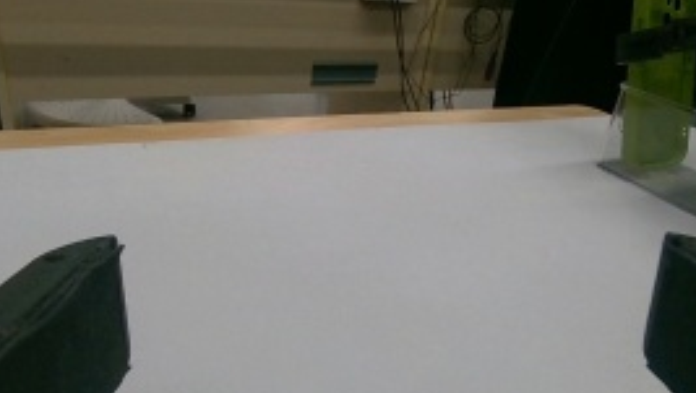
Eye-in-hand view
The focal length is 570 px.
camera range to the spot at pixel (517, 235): 371 mm.
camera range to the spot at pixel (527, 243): 362 mm.
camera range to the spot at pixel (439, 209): 391 mm.
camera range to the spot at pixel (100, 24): 1335 mm.
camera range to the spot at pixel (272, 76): 1594 mm.
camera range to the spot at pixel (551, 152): 530 mm.
